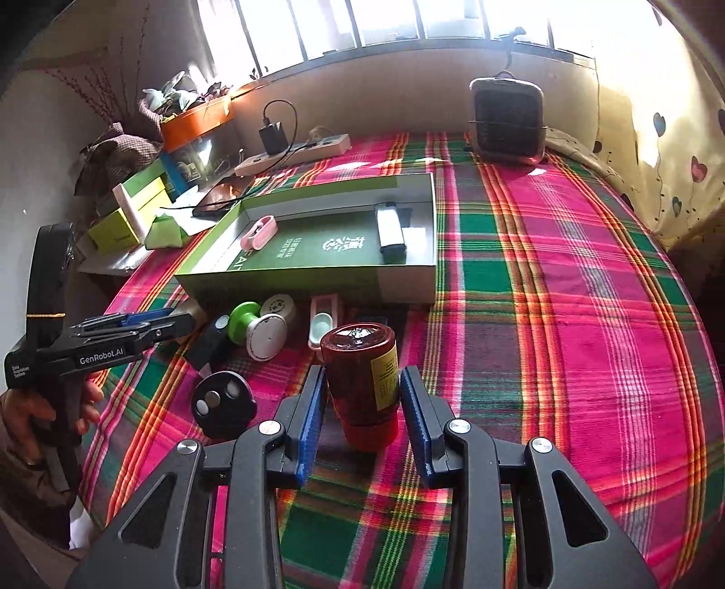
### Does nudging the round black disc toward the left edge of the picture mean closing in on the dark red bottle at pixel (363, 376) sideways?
No.

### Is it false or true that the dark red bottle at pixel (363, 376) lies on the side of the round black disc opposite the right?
False.

